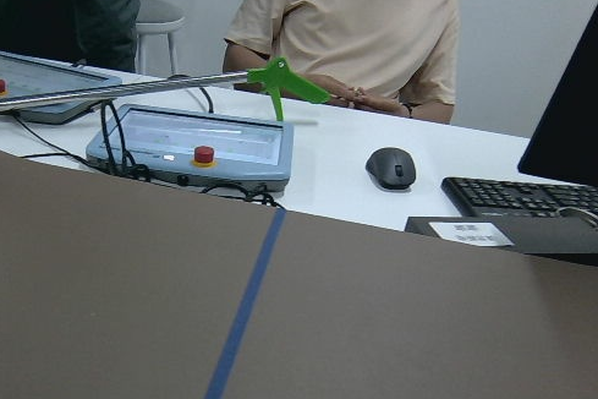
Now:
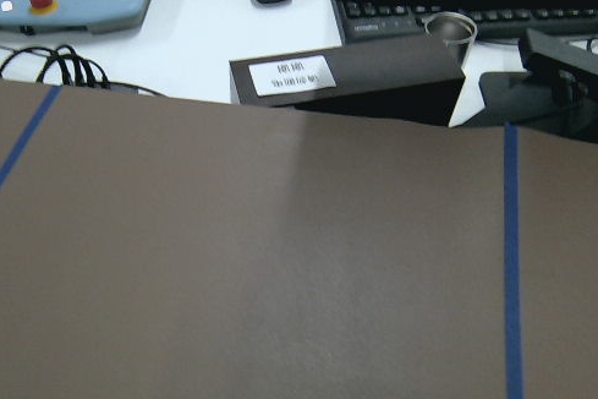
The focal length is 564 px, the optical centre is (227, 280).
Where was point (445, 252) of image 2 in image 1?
out of view
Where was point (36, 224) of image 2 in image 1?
[311, 313]
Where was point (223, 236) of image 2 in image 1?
[504, 343]
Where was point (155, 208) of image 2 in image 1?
[425, 312]
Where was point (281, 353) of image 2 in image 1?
out of view
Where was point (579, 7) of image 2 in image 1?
out of view
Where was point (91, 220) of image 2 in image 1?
[366, 316]
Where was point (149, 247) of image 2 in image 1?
[437, 345]
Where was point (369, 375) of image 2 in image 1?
out of view
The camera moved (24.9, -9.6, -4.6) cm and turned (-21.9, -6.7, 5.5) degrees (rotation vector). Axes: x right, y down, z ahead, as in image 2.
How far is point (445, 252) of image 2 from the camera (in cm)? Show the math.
Match in image 1: out of view, so can't triangulate
Estimated depth ≈ 40.4 cm
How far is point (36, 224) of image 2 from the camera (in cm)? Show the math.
Match in image 1: (311, 313)
Lens distortion: small
With the camera's turn undone = (311, 313) rotated by (21.9, 6.7, -5.5) degrees = (380, 76)
Disparity in x = 380 - 36 = 344 px
Pixels from centre = 380 - 227 = 153 px
Depth = (focal length * move right - pixels from centre * move ahead) / disparity = (564 * 24.9 - 153 * (-4.6)) / 344 = (14043.6 - (-703.8)) / 344 = 14747.4 / 344 = 42.9 cm
